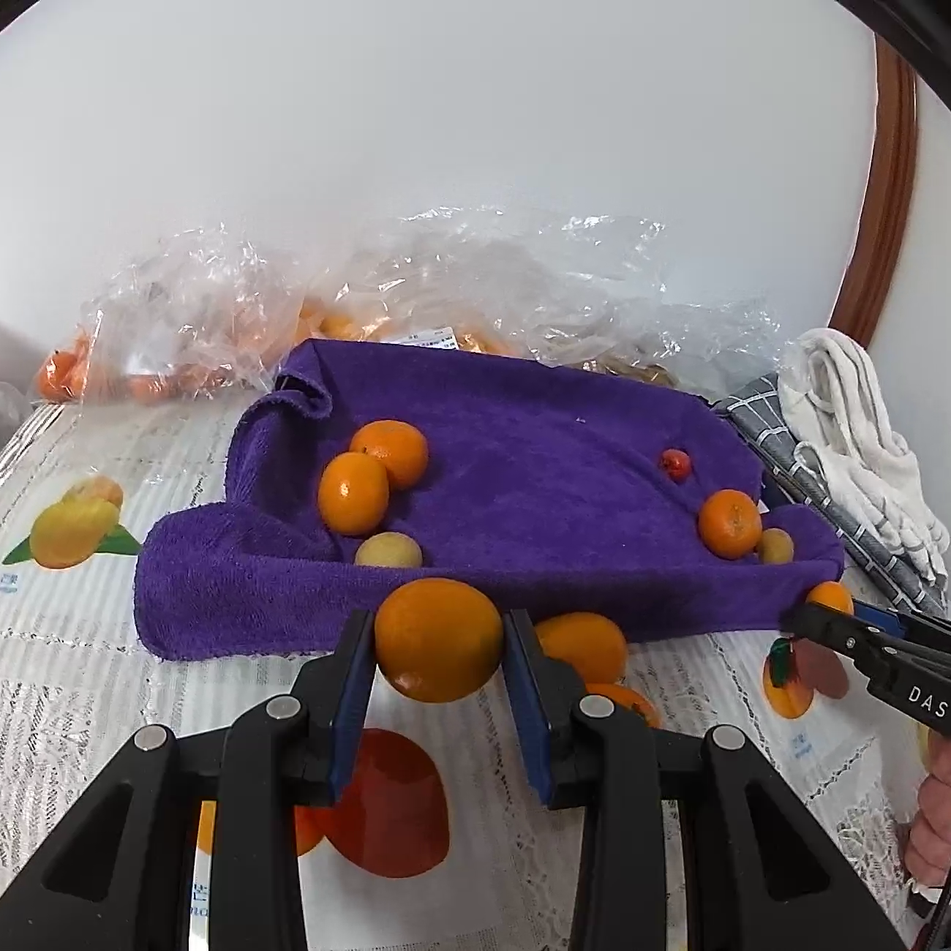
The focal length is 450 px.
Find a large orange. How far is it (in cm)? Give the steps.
Location: (398, 444)
Edges: (367, 424), (422, 474)
Apparent size = sqrt((422 - 367)**2 + (474 - 424)**2) = 74 px
Real size ~ 3.7 cm
Depth = focal length * real size / apparent size = 450 * 3.7 / 74 = 22.5 cm
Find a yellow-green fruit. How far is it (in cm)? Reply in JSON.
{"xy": [69, 529], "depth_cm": 17.0}
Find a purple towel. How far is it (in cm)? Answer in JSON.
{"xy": [544, 500], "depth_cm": 24.3}
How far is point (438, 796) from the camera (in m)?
0.123
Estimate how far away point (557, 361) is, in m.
0.323
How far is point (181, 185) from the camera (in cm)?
26.9
